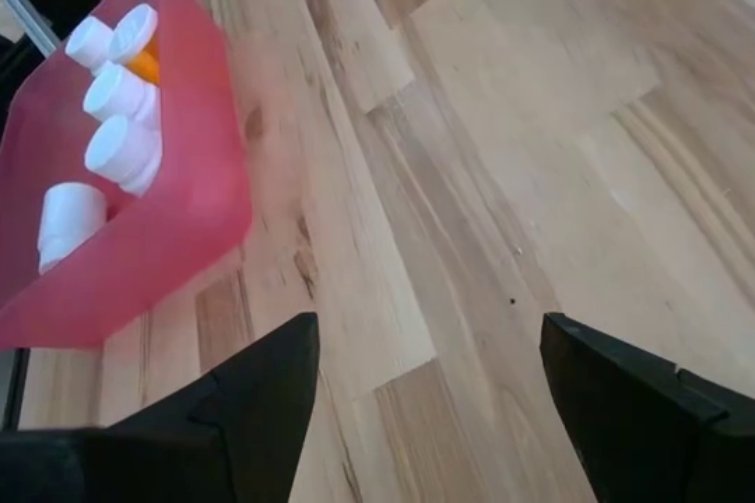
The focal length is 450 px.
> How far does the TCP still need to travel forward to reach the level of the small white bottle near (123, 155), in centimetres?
15 cm
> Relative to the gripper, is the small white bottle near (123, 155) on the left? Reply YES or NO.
YES
